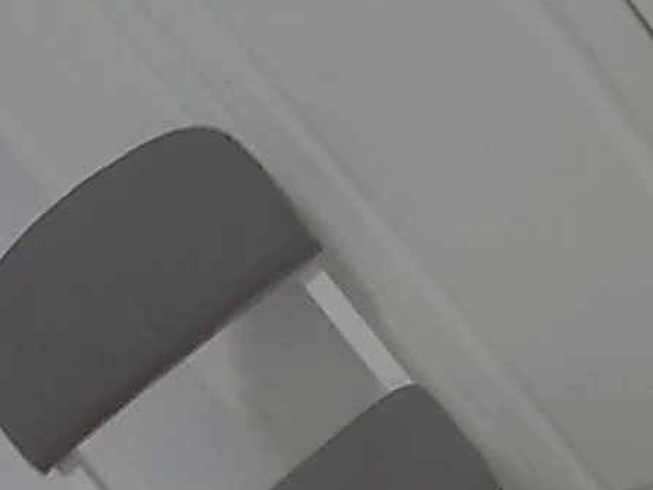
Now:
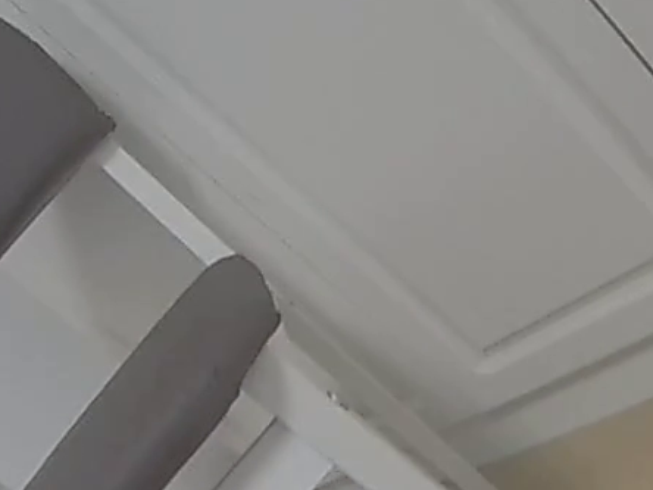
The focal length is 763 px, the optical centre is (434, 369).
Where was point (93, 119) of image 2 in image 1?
[302, 242]
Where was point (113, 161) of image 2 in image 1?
[315, 281]
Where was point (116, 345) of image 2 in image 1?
[265, 428]
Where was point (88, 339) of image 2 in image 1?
[239, 417]
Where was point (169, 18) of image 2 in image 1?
[388, 165]
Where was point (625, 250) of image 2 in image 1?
out of view
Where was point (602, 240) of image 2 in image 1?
out of view
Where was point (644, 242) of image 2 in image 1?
out of view
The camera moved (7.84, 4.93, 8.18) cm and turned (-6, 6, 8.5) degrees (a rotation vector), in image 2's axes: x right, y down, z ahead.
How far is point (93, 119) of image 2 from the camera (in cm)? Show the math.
Match in image 1: (302, 242)
Lens distortion: too large to triangulate
Depth: about 63.1 cm
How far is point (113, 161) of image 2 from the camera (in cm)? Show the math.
Match in image 1: (315, 281)
Lens distortion: too large to triangulate
Depth: about 65.6 cm
